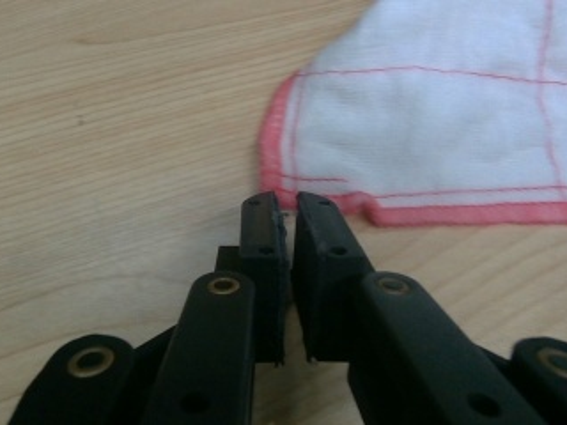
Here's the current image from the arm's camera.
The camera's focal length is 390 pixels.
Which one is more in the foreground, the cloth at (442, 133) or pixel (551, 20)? The cloth at (442, 133)
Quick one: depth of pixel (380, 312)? 6.1cm
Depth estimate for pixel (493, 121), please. 13.5cm
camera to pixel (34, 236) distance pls 11.3cm
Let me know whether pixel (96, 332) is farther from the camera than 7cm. Yes
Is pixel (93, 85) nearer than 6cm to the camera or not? No
